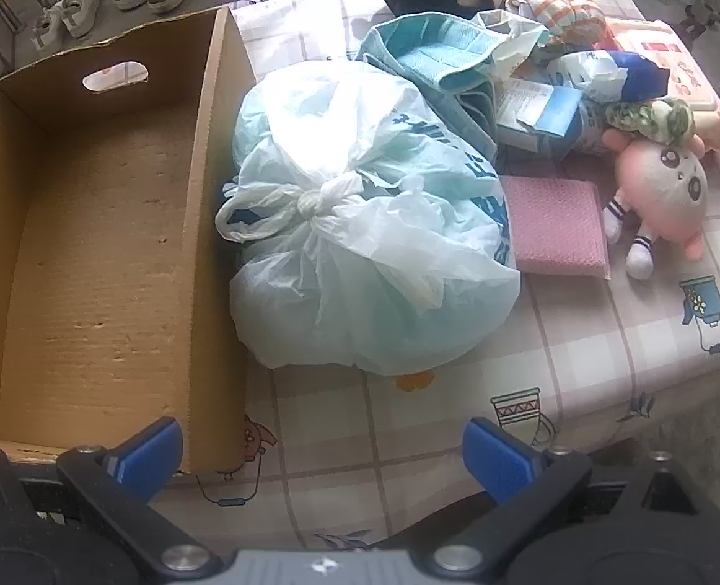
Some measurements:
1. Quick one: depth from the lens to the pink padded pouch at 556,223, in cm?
I'd say 36 centimeters.
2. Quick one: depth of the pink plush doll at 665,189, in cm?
I'd say 32 centimeters.
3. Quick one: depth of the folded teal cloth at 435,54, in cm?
I'd say 34 centimeters.
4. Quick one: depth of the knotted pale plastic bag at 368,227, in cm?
I'd say 23 centimeters.
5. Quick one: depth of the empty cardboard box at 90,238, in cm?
I'd say 40 centimeters.
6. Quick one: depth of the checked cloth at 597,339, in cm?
I'd say 35 centimeters.
